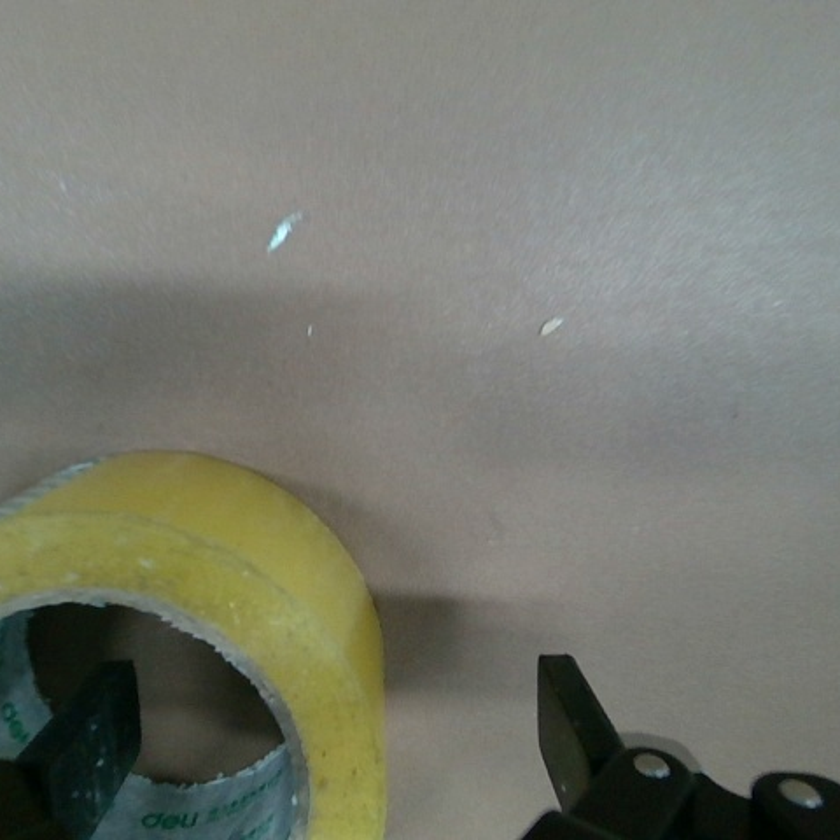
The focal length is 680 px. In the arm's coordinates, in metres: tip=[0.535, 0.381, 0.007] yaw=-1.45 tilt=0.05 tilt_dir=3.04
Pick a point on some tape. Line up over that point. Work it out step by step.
Tape: pixel (182, 538)
Spot straight below the gripper: (339, 669)
Offset right in the picture ~ -0.023 m
Offset up in the picture ~ 0.047 m
Picture right, in the arm's axes = (cos(yaw), sin(yaw)) = (cos(-1.45), sin(-1.45)) = (0.121, -0.993)
Picture up, in the arm's axes = (-sin(yaw), cos(yaw)) = (0.993, 0.121)
Move = offset right * picture right + offset up * picture up = -0.023 * (0.121, -0.993) + 0.047 * (0.993, 0.121) = (0.044, 0.029) m
Goal = tip + move = (0.535, 0.381) + (0.044, 0.029) = (0.579, 0.410) m
Length of the move = sqrt(0.044**2 + 0.029**2) = 0.053 m
Already lined up (within 0.02 m)? 0.053 >= 0.02, so no
